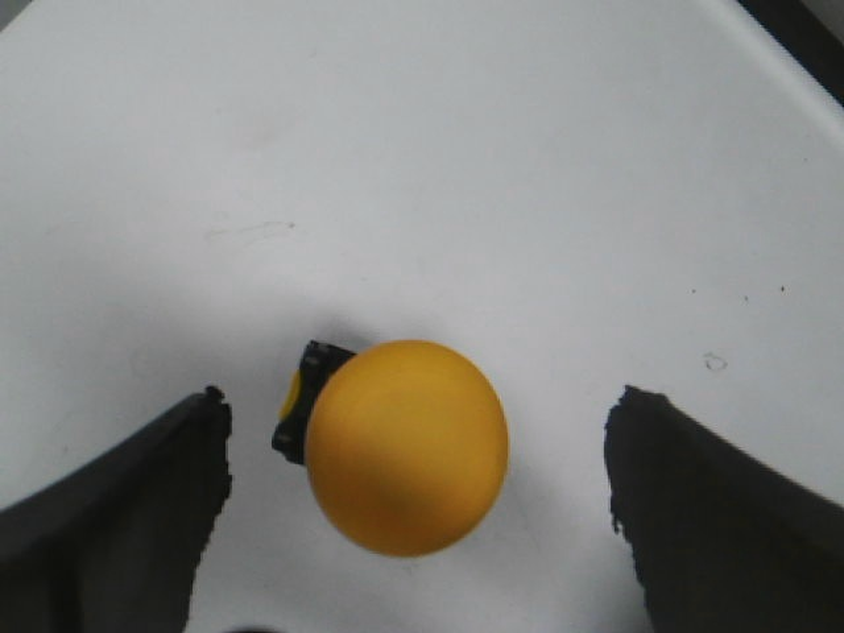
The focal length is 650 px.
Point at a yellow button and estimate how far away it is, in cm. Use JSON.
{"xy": [405, 445], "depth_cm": 11.7}
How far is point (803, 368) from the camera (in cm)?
23.8
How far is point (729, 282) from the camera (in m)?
0.232
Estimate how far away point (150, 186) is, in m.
0.181
